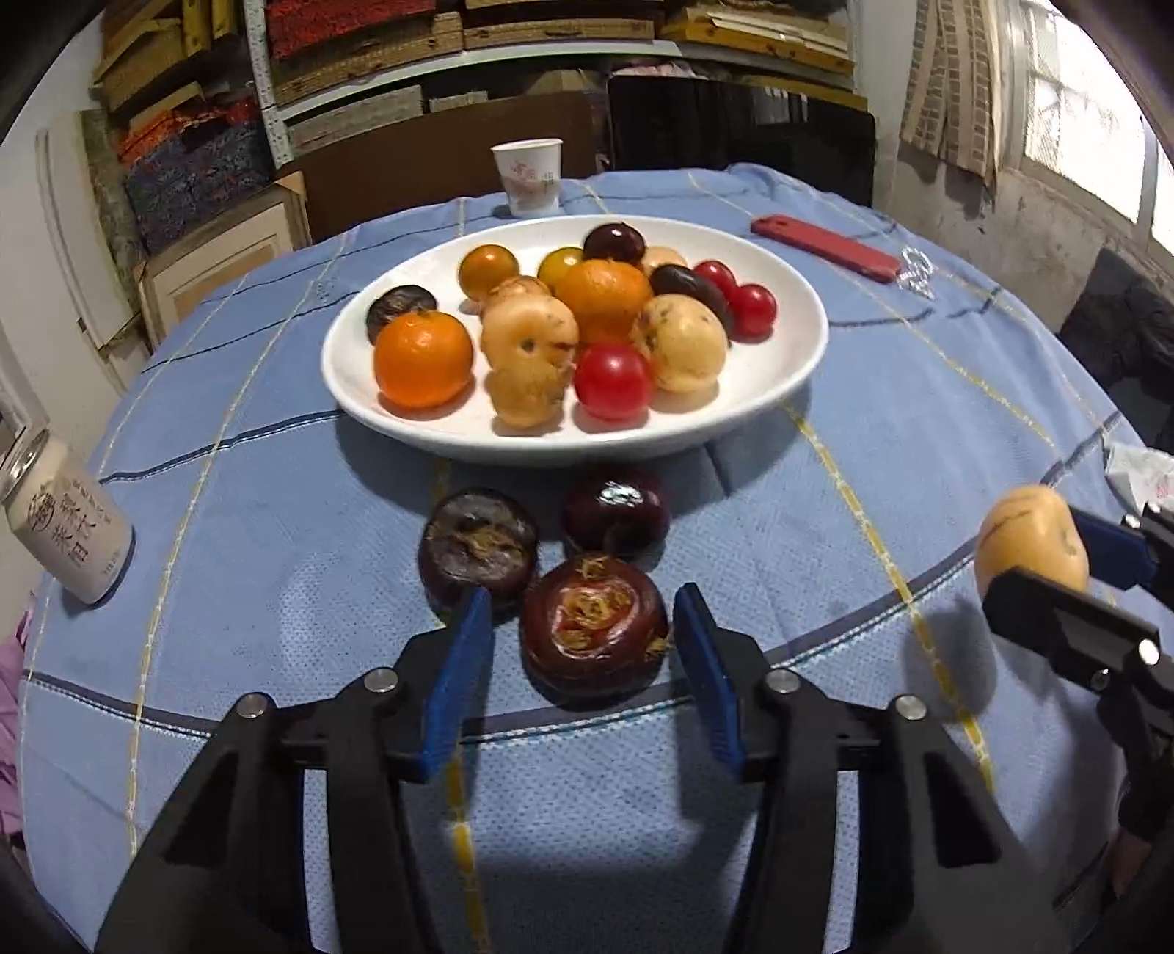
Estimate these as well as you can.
(1) Would a line sliding down from the top of the photo reach the paper cup before the dark brown fruit at (x=593, y=617)?
Solution: Yes
(2) Sliding the white plate at (x=764, y=372) straight sideways out of the frame, which way is the longer trip, left or right?
Solution: Left
(3) In pixel coordinates with the origin at the top-left and y increasing downward, which has the smaller y value: the paper cup or the dark brown fruit at (x=593, y=617)?
Solution: The paper cup
(4) Which side should I shove the white plate at (x=764, y=372) from, left or right, so it slides out of the frame across the more distant side edge?
Solution: Right
